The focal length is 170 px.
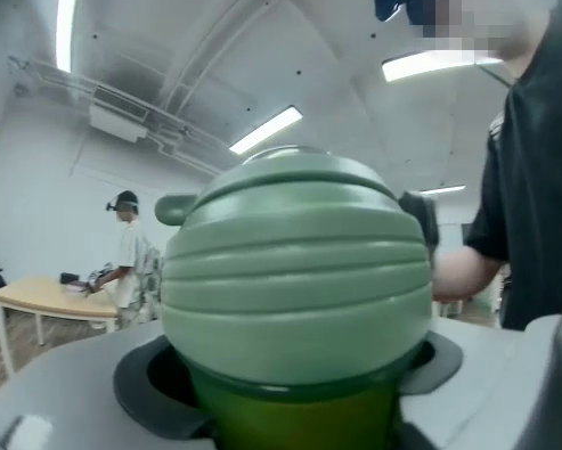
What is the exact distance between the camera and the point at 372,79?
70.99 inches

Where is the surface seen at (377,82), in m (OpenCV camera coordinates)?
(1.343, -2.091, 1.828)

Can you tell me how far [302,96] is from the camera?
2.330m

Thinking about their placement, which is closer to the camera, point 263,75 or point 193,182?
point 263,75

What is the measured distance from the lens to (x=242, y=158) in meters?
3.768

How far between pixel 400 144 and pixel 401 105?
109.7 cm

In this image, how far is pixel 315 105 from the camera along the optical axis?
2476 millimetres

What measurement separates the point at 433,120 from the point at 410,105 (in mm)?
629

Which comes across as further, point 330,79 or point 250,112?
point 250,112

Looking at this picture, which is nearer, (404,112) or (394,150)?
(404,112)

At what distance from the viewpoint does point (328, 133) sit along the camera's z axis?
310.7 centimetres

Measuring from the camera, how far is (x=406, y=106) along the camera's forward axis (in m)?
2.083

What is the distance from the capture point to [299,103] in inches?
97.18

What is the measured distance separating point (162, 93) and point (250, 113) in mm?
1468

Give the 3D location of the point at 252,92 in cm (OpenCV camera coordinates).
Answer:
(-48.4, -206.1, 230.9)

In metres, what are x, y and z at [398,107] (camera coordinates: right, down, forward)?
(1.911, -2.001, 2.156)

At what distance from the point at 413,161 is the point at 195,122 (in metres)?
4.918

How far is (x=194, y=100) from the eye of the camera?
2.389m

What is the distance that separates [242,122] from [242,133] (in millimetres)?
319

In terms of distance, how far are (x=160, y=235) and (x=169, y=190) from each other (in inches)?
32.34

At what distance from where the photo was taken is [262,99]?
2443 mm
